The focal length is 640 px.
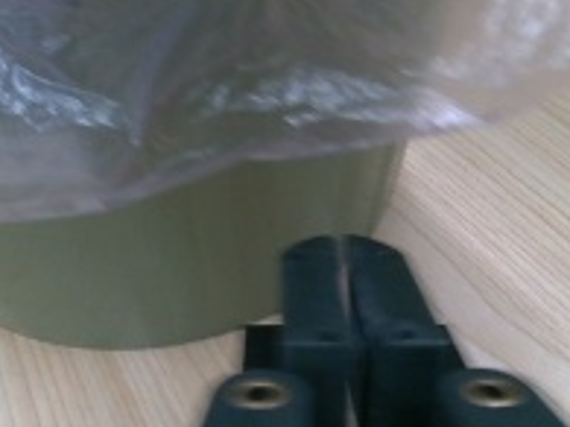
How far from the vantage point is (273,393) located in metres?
0.07

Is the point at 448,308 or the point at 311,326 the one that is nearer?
the point at 311,326

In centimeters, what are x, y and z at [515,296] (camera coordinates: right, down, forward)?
(6.5, 2.3, 17.7)

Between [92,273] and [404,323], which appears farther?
[92,273]

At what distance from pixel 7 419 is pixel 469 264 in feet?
0.43

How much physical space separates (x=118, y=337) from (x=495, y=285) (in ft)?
0.34

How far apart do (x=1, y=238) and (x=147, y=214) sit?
3.6 centimetres

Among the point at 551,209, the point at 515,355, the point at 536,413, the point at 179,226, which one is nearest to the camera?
the point at 536,413

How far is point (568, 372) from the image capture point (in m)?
0.16

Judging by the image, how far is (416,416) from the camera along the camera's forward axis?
7.6 cm

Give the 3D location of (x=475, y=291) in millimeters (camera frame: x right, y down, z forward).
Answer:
(53, 22, 178)

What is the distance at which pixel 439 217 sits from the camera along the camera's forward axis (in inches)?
7.75

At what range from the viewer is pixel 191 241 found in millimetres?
129

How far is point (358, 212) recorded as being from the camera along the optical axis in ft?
0.55

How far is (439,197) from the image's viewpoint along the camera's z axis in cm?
20.3

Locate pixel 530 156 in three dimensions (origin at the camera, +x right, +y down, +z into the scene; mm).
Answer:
(83, -19, 215)

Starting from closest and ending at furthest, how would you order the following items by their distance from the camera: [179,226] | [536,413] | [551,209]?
[536,413] → [179,226] → [551,209]

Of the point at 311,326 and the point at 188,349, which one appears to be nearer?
the point at 311,326

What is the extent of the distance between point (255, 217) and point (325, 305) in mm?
47

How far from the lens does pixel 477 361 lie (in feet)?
0.54

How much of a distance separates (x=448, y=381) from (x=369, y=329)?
0.041 feet

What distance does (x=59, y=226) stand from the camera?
0.423 ft

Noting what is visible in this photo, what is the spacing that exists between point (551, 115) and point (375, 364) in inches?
7.20
